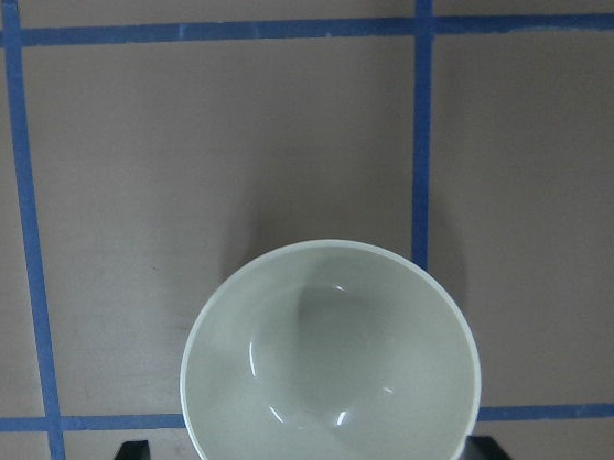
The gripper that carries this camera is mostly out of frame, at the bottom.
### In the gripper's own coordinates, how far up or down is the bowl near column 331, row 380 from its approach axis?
It's 36 millimeters down in the gripper's frame.

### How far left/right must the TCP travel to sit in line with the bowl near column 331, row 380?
Should be 30 millimeters right.

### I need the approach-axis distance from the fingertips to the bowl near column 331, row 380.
It's 168 millimeters.

